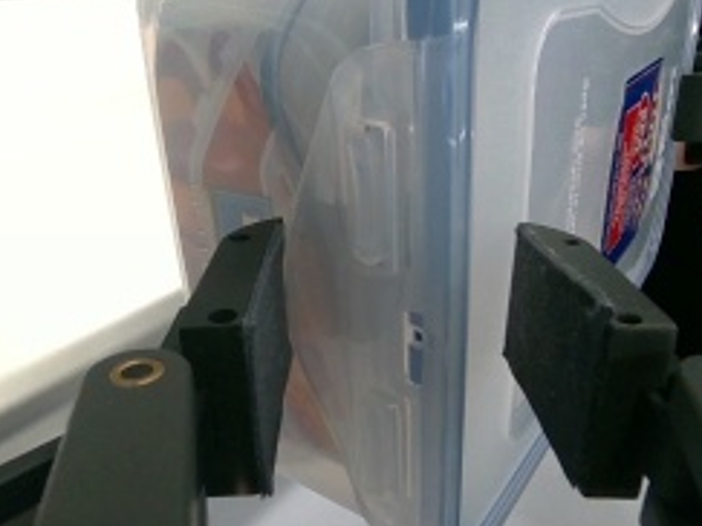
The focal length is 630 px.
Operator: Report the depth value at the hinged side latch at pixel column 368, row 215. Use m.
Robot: 0.112 metres
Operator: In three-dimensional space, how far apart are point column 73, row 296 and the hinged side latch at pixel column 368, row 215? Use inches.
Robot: 12.6 inches
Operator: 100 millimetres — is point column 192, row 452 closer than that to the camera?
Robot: yes
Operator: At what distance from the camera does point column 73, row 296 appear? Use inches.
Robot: 15.0 inches
